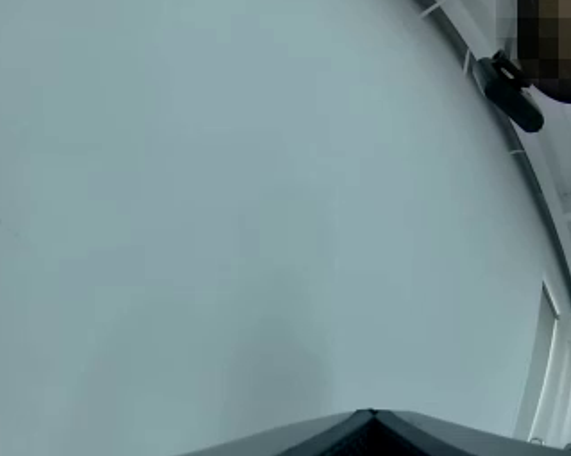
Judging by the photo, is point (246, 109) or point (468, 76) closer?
point (246, 109)

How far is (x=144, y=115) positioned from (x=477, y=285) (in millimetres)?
1252

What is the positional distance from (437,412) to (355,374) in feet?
1.531

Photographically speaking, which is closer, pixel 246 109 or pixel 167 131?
pixel 167 131

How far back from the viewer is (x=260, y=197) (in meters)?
0.613

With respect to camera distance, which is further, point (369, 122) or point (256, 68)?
point (369, 122)

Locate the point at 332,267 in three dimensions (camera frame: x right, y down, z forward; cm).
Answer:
(11.1, 9.5, 65.4)

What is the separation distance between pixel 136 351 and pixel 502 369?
5.111ft

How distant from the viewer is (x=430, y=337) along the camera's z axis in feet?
2.504

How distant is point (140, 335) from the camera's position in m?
0.464

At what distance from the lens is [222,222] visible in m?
0.569

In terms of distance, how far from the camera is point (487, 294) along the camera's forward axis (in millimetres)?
981

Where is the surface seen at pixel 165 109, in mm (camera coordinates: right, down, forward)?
(-249, -241, 559)

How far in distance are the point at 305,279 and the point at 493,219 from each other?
1.103 m

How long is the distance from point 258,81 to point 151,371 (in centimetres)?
65.9

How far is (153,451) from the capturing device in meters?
0.411

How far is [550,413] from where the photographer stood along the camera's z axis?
5.518 ft

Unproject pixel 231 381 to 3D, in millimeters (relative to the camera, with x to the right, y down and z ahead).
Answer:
(-123, 301, 505)

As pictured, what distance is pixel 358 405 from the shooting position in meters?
0.606

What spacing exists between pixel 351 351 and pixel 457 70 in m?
1.483

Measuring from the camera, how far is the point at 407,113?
0.897 metres

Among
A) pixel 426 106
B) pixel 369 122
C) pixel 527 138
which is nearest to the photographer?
pixel 369 122

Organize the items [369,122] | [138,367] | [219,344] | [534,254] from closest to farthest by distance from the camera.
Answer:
[138,367]
[219,344]
[369,122]
[534,254]
